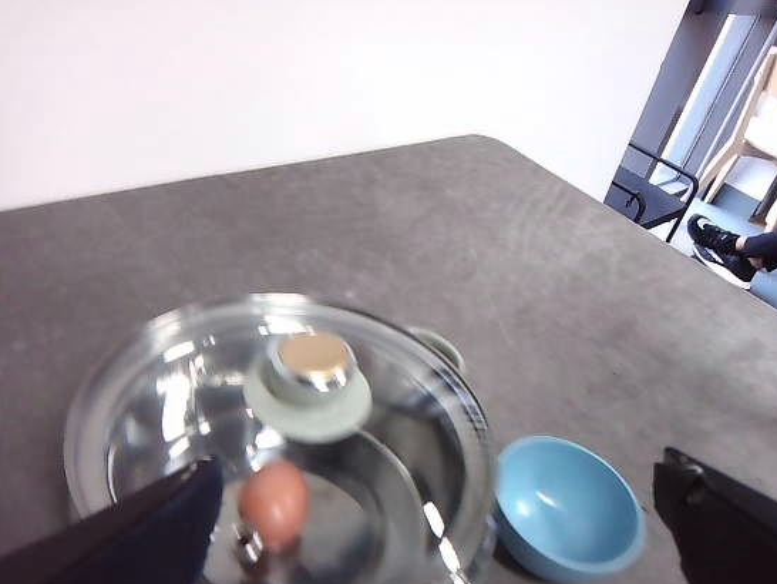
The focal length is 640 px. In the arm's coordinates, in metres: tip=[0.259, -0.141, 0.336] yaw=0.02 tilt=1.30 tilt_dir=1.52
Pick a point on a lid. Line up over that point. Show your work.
Lid: at (177, 412)
Where the gripper would land: below the picture
Offset right in the picture ≈ -0.127 m
Offset up in the picture ≈ 0.218 m
Picture right, in the arm's axes = (cos(yaw), sin(yaw)) = (cos(0.02), sin(0.02)) = (1.000, 0.020)
Picture up, in the arm's axes = (-sin(yaw), cos(yaw)) = (-0.020, 1.000)
Move = offset right · picture right + offset up · picture up = -0.127 · (1.000, 0.020) + 0.218 · (-0.020, 1.000) = (-0.131, 0.215) m
Goal = tip + move = (0.259, -0.141) + (-0.131, 0.215) = (0.128, 0.074) m
Distance to move = √((-0.131)² + 0.215²) = 0.252 m
Already lined up (within 0.02 m)? 0.252 ≥ 0.02, so no
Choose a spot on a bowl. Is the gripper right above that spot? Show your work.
Bowl: at (567, 509)
Where the gripper would land: below the picture
Offset right in the picture ≈ 0.171 m
Offset up in the picture ≈ 0.254 m
Picture right, in the arm's axes = (cos(yaw), sin(yaw)) = (cos(0.02), sin(0.02)) = (1.000, 0.020)
Picture up, in the arm's axes = (-sin(yaw), cos(yaw)) = (-0.020, 1.000)
Move = offset right · picture right + offset up · picture up = 0.171 · (1.000, 0.020) + 0.254 · (-0.020, 1.000) = (0.166, 0.257) m
Goal = tip + move = (0.259, -0.141) + (0.166, 0.257) = (0.425, 0.116) m
Distance to move = √(0.166² + 0.257²) = 0.306 m
Lined up (within 0.02 m)? 0.306 ≥ 0.02, so no
